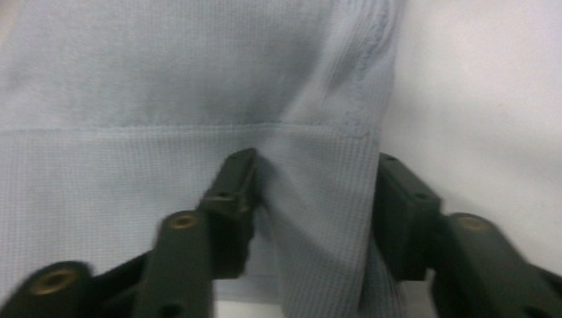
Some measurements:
* **the cloth near [166, 80] distance to camera:** 116 millimeters
* **sensor-to-pixel [300, 57] distance:** 109 millimeters
* **closer to camera (pixel [410, 188] vs pixel [231, 62]):** Pixel [410, 188]
* **camera depth of pixel [423, 31]:** 128 millimeters
* **pixel [383, 146] depth (from camera):** 117 millimeters
* **pixel [308, 77] depth value:** 108 millimeters
